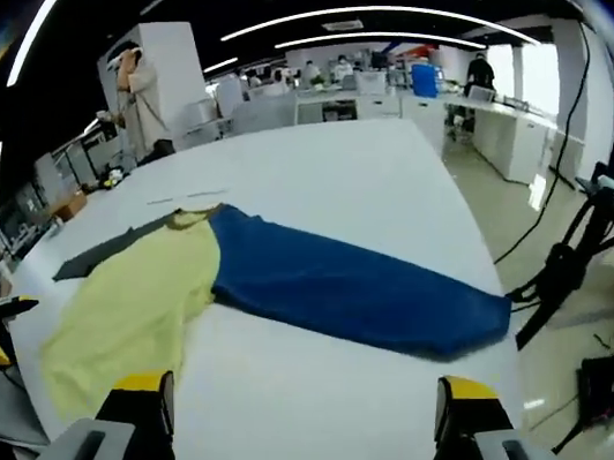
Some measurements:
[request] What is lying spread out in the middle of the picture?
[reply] A long-sleeved top
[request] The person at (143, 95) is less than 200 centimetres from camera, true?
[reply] yes
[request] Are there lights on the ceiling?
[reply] Yes, there are.
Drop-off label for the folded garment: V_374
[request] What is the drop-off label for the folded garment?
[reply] V_374
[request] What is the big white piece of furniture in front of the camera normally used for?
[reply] Working or putting things on
